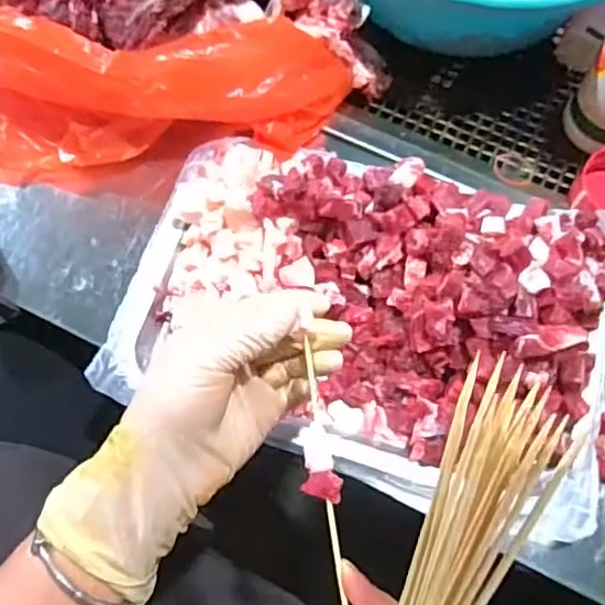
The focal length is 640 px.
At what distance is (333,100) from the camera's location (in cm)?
49.6

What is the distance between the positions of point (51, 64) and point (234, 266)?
17.4cm

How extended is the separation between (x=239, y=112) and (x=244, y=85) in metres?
0.020

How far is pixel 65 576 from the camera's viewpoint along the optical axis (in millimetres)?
281

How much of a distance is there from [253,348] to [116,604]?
0.446ft

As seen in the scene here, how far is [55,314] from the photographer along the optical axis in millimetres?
445

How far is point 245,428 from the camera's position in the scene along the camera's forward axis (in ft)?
1.079

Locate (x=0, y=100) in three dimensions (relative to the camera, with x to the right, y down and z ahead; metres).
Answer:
(-0.223, -0.147, 0.484)

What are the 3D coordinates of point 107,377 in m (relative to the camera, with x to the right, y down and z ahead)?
(-0.122, 0.049, 0.398)

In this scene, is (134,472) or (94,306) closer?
(134,472)

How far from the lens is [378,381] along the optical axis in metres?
0.413

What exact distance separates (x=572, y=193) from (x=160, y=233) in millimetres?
312

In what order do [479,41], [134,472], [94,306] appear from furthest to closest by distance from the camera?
[479,41]
[94,306]
[134,472]

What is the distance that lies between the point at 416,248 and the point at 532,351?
3.69 inches

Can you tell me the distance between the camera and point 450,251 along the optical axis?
0.384m

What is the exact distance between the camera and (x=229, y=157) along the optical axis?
448 millimetres

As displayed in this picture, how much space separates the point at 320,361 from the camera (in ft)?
1.041

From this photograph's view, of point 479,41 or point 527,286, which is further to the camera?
point 479,41

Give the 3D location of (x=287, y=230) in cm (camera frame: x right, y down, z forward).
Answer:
(-0.9, -4.7, 43.3)

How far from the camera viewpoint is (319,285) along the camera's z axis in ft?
1.376

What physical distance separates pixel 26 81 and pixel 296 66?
18.2cm

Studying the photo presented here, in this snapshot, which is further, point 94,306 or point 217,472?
point 94,306

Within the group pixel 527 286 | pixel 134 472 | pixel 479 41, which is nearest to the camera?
pixel 134 472
